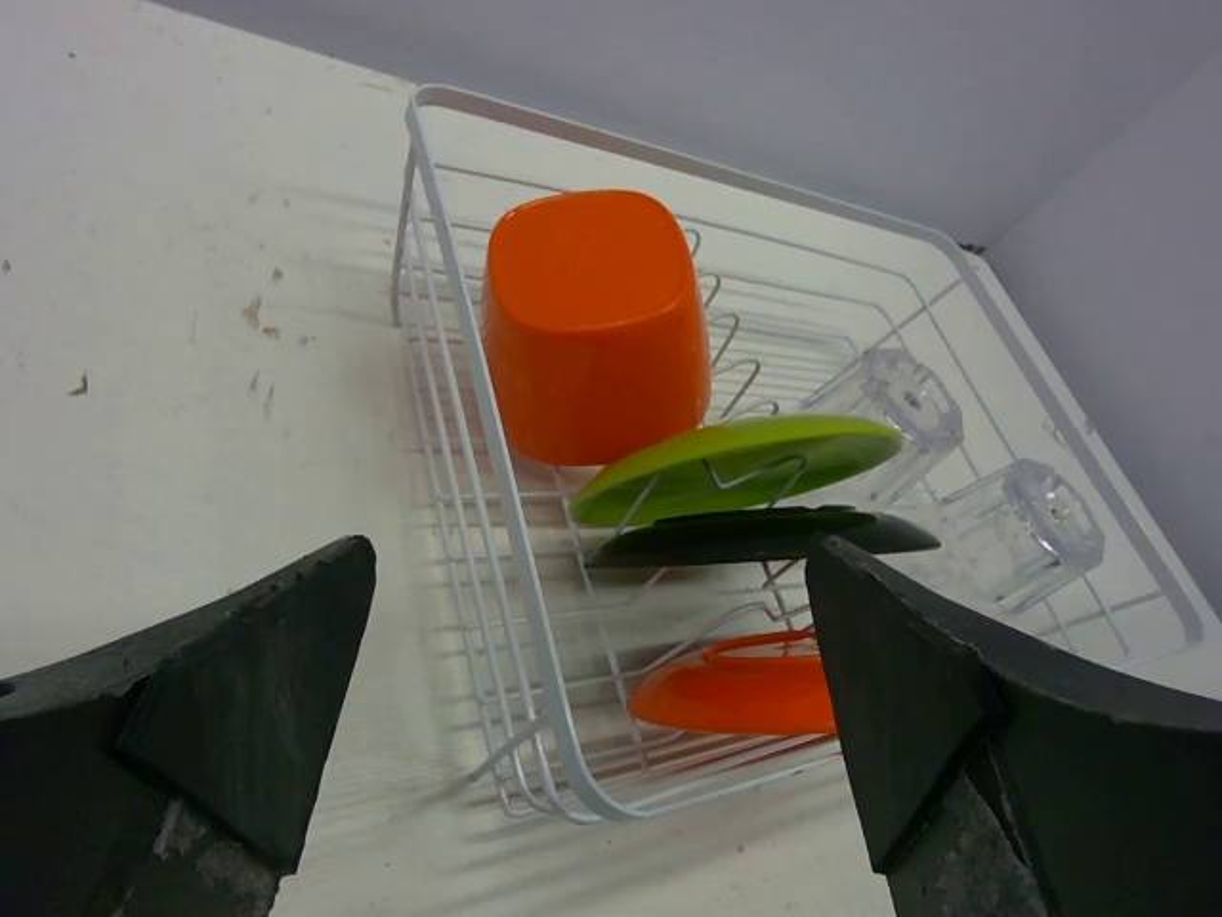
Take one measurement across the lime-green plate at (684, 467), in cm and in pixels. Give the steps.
Real span ≈ 13.6 cm
Edge pixels: (578, 495), (898, 434)
Span in pixels = √((898 − 578)² + (495 − 434)²) = 326 px
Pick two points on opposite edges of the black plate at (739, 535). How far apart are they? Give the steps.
Real span ≈ 13.0 cm
Edge pixels: (603, 545), (917, 525)
Span in pixels = √((917 − 603)² + (545 − 525)²) = 315 px
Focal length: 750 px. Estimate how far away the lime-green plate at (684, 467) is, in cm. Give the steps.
Depth = focal length × real span / span in pixels = 750 × 13.6 / 326 = 31.3 cm
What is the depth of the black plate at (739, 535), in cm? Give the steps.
Depth = focal length × real span / span in pixels = 750 × 13.0 / 315 = 31.0 cm
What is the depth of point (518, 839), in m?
0.290
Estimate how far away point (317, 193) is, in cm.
41.7
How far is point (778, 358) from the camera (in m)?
0.557
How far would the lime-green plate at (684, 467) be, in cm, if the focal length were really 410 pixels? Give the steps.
Depth = focal length × real span / span in pixels = 410 × 13.6 / 326 = 17.1 cm
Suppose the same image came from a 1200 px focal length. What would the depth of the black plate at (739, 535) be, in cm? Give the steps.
Depth = focal length × real span / span in pixels = 1200 × 13.0 / 315 = 49.5 cm
